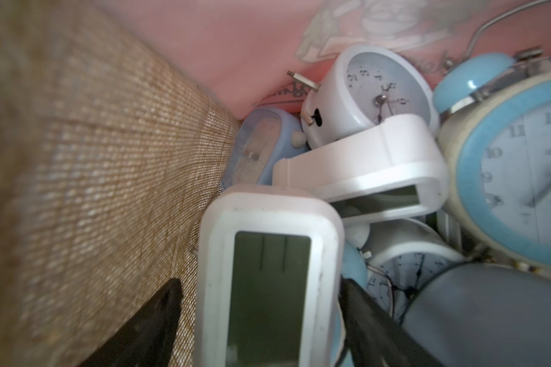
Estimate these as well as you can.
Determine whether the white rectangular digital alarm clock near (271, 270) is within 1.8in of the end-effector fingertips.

yes

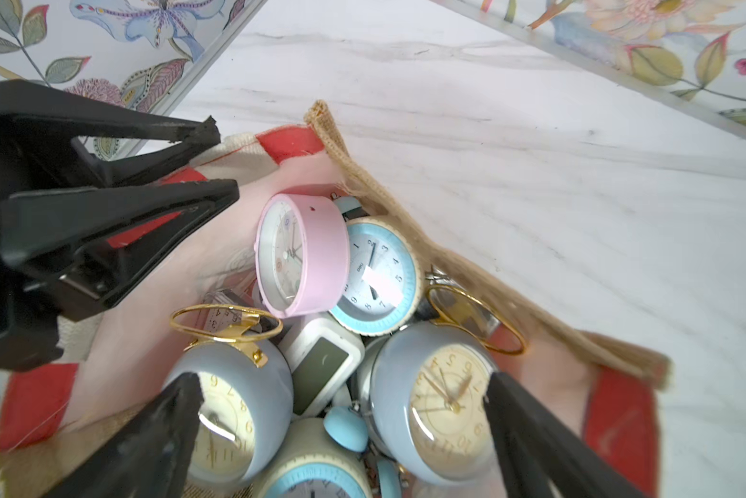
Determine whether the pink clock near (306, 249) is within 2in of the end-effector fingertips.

no

